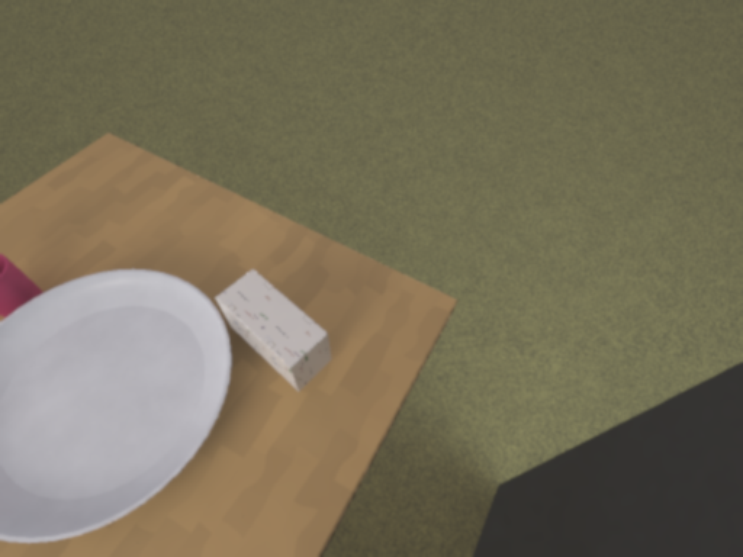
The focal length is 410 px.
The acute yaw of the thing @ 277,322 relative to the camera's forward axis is 50°.
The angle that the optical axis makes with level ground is 56°.
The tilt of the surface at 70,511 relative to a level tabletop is 26°.
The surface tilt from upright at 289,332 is 90°.
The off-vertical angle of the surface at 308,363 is 1°.
